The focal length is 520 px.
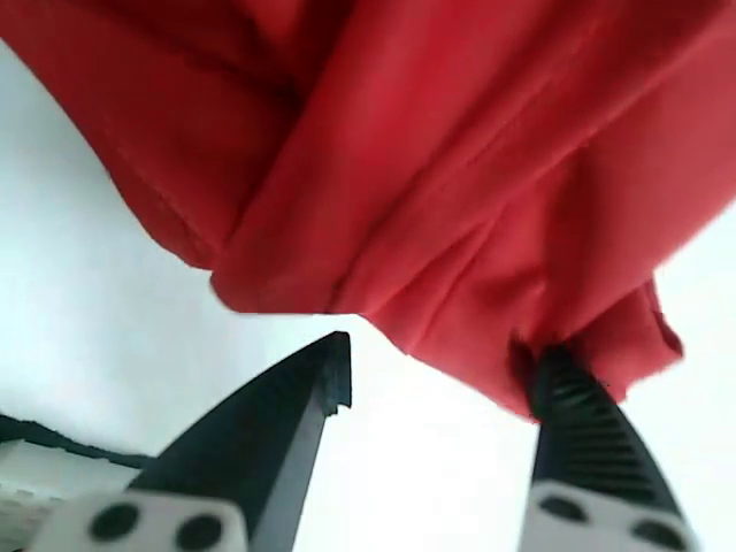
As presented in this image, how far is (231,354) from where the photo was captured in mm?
164

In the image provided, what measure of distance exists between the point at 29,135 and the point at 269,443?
105mm

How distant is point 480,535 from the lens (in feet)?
0.66

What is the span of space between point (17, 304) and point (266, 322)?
0.247ft

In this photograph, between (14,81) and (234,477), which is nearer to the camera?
(234,477)

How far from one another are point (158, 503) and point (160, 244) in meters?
0.08

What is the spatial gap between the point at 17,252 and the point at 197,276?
0.05 meters

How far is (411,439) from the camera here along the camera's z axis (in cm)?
17.9

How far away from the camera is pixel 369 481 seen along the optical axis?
0.621 feet

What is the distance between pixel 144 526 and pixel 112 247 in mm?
98

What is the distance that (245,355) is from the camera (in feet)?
0.54

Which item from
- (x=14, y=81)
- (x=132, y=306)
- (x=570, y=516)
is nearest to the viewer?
(x=570, y=516)

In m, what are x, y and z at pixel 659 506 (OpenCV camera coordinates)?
(0.040, 0.033, 0.074)

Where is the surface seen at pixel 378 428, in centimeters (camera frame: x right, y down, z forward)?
(0.0, 5.2, 17.7)

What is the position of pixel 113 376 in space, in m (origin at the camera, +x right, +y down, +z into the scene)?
(-0.086, 0.033, 0.169)

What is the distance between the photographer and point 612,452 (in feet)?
0.28

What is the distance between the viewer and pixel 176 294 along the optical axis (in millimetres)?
154

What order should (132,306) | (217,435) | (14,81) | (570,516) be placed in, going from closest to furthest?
(570,516), (217,435), (14,81), (132,306)

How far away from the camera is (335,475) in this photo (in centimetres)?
18.9

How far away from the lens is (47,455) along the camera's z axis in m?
0.18

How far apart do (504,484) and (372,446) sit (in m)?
0.05

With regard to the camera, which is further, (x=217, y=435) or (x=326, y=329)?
(x=326, y=329)

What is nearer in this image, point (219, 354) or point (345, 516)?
point (219, 354)
